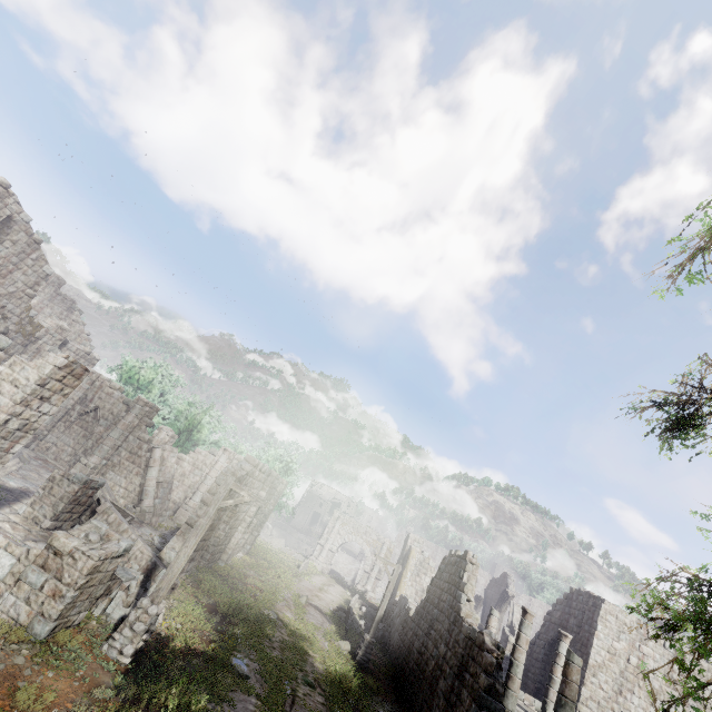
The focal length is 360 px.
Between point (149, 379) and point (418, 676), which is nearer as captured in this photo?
point (418, 676)

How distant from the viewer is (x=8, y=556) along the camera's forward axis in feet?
28.6

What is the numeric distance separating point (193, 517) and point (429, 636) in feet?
40.4

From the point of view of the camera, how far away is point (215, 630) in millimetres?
12969

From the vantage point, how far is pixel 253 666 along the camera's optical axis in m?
11.7

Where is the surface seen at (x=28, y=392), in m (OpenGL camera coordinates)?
(-9.43, -1.04, -10.25)

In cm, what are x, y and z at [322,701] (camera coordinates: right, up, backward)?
(-114, -1161, -1196)

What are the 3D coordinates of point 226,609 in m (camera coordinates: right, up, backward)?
(-5.37, -10.48, -14.74)

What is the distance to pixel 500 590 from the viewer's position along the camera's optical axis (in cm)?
3388

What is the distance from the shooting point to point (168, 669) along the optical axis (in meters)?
9.51

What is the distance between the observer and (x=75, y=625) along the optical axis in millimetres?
8992

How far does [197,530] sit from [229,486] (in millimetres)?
1390

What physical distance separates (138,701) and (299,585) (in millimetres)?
20157

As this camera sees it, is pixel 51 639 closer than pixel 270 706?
Yes

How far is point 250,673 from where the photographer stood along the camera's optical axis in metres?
11.2

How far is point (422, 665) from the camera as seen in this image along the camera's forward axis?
16109 millimetres

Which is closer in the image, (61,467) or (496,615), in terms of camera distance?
(496,615)

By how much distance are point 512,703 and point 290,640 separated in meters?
9.25

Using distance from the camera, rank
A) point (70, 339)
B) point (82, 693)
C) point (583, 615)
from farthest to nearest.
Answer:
point (70, 339) > point (583, 615) > point (82, 693)

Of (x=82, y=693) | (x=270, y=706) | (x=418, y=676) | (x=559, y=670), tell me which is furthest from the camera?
(x=559, y=670)

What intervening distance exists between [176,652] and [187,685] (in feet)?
7.40

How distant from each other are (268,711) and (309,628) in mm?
9226

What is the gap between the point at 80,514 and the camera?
14758 millimetres
